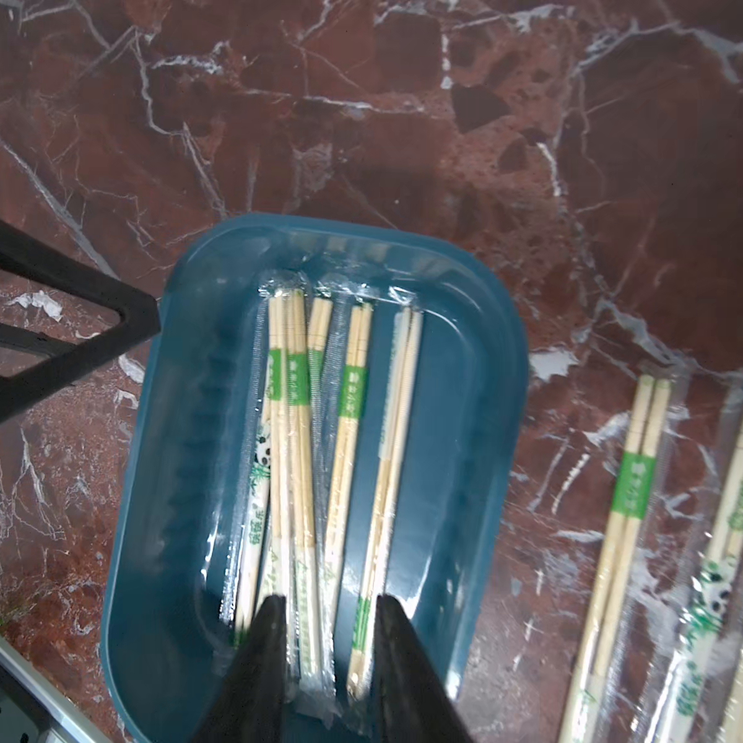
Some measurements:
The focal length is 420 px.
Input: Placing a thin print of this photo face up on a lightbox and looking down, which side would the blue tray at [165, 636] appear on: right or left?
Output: left
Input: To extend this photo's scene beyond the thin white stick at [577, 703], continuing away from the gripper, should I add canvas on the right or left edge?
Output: right
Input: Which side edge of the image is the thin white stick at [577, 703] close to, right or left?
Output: right
